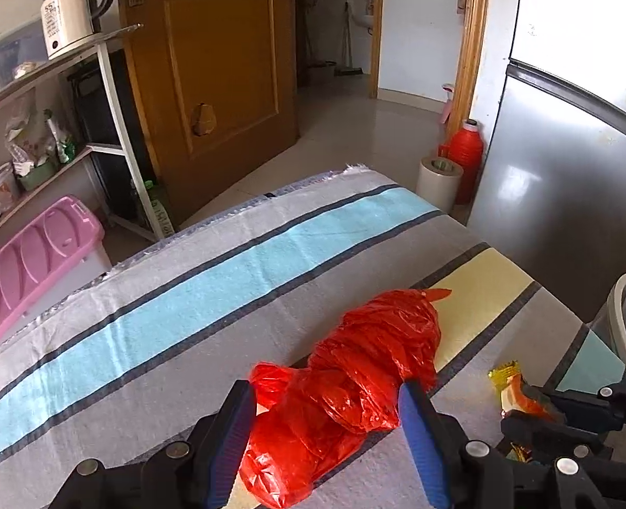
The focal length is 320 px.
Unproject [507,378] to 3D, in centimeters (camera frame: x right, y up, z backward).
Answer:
(9.8, -5.9, -13.2)

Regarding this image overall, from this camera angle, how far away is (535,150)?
0.532 meters

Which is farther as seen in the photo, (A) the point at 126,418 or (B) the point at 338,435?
(A) the point at 126,418

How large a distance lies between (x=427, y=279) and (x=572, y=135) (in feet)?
1.877

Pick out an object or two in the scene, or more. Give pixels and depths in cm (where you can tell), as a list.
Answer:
- striped tablecloth (187, 297): 19.8 cm
- pink box (19, 277)
- red bottle (465, 150): 97.5 cm
- crumpled red plastic bag (354, 386): 10.9 cm
- wrapper (512, 382): 12.4 cm
- silver fridge (590, 145)

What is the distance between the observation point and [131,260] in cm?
22.4

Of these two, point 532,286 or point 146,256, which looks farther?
point 146,256

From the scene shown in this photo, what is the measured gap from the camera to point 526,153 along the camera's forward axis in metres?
0.550

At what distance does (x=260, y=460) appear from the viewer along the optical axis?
93 mm

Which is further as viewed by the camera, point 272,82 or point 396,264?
point 272,82

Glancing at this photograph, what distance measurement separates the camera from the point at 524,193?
0.600m

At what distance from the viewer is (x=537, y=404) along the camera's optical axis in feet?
0.368

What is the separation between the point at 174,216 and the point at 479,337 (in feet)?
3.607

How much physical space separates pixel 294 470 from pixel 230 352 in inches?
3.49

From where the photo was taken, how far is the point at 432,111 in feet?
7.068

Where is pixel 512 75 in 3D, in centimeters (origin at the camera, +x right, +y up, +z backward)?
(38.3, 37.7, -48.1)

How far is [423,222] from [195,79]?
1013mm

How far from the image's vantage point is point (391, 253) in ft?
0.723
